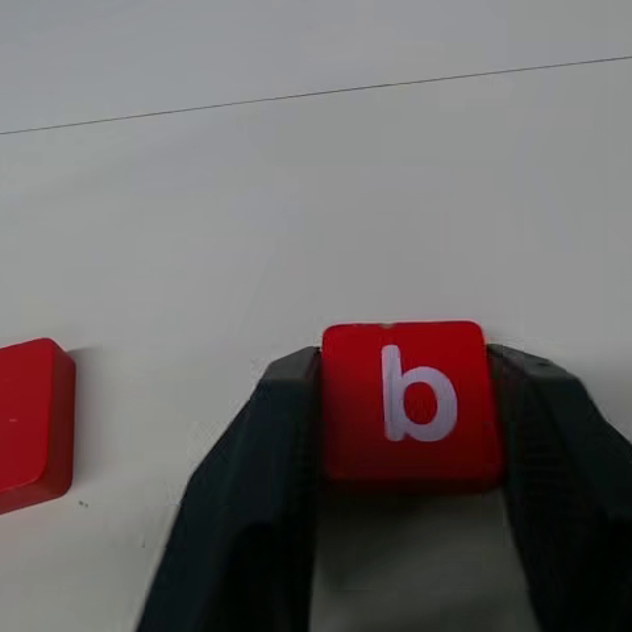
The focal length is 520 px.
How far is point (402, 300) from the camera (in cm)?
13.0
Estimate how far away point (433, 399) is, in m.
0.089
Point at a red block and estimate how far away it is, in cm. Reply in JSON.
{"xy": [5, 400], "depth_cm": 10.4}
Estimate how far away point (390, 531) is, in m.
0.099
